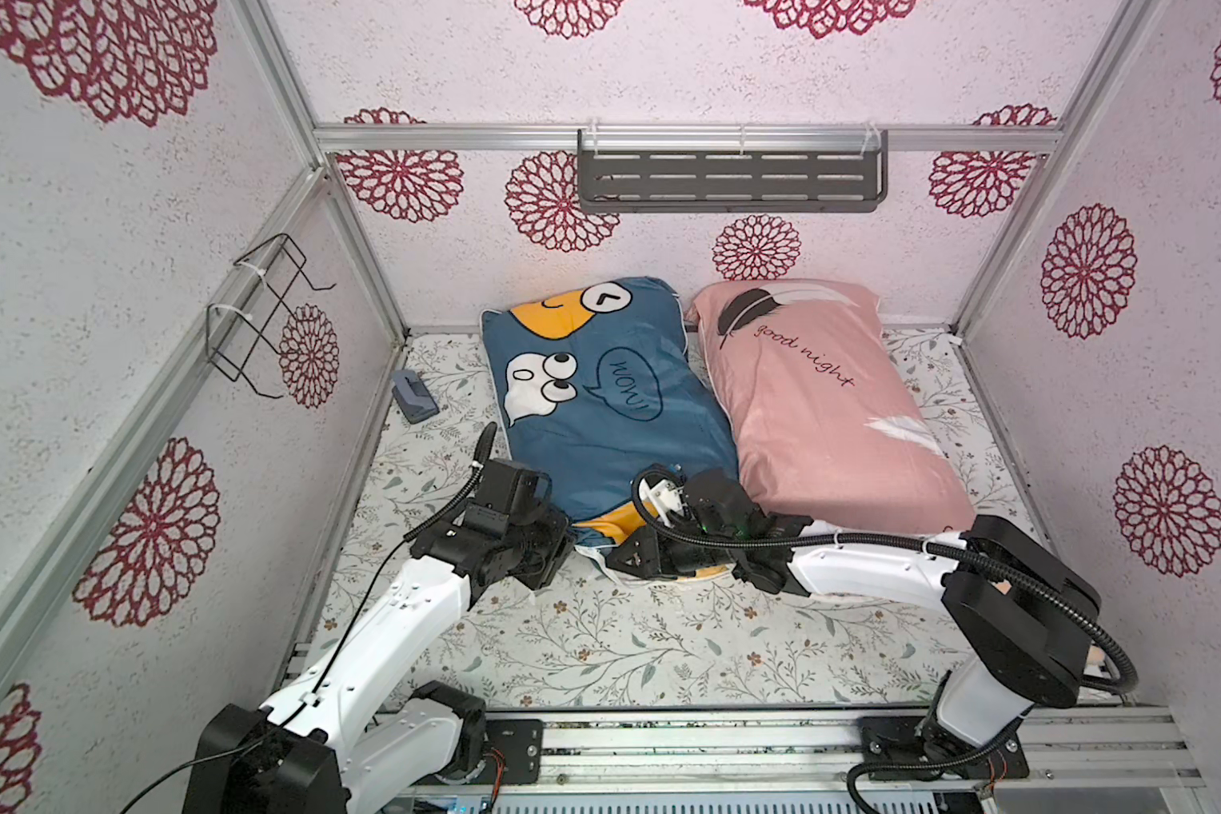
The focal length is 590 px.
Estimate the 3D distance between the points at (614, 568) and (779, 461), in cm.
28.3
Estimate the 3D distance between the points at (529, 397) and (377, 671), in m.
0.598
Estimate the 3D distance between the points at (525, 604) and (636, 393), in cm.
38.1
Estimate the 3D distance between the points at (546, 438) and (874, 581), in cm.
57.3
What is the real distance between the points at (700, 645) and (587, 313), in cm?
60.8
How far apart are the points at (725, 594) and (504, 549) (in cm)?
40.2
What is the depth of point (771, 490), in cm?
85.3
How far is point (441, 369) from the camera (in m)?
1.178
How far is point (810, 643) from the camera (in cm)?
84.5
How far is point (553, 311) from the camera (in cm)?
113.6
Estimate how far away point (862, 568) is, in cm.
55.8
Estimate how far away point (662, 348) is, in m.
1.087
